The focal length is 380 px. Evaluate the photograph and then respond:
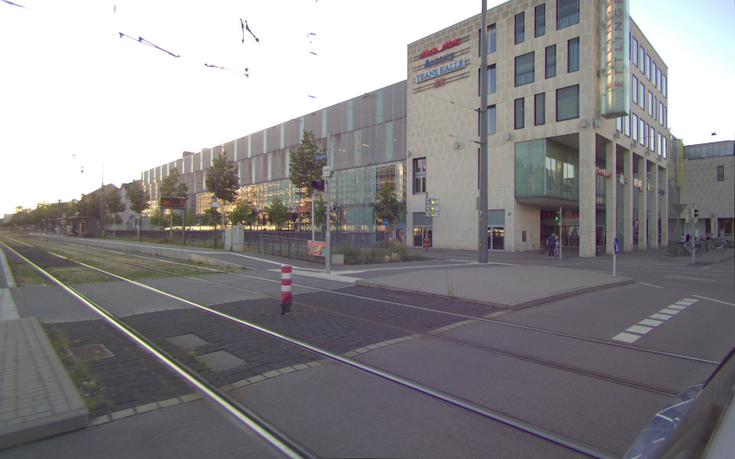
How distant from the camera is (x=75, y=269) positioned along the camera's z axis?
13589 millimetres

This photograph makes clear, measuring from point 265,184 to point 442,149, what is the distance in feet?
109

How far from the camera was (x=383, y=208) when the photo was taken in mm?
37434

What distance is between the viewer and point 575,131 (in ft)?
97.1

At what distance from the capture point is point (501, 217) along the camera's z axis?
1302 inches

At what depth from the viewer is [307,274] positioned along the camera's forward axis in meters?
11.7

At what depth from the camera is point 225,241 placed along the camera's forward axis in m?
22.1

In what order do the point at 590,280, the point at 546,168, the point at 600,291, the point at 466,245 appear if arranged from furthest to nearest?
the point at 466,245
the point at 546,168
the point at 590,280
the point at 600,291

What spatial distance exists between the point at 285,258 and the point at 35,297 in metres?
9.71

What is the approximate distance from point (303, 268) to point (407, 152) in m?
28.6

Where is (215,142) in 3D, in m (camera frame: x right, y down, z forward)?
(-27.94, -15.05, 72.22)

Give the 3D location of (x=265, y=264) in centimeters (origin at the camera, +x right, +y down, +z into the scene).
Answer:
(-376, 145, 1468)

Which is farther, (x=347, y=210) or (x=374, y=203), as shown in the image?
(x=347, y=210)

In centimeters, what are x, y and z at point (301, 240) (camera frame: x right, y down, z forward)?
(-280, 70, 1758)

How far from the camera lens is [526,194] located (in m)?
31.8

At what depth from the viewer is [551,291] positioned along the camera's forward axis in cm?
839

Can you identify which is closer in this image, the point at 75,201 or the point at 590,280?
the point at 590,280

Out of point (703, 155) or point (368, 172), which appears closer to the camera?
point (368, 172)

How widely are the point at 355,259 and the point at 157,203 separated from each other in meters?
16.8

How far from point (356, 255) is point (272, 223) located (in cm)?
4384

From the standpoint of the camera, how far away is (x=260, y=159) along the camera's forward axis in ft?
203

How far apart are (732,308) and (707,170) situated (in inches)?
3070

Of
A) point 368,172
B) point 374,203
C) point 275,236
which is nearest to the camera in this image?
point 275,236
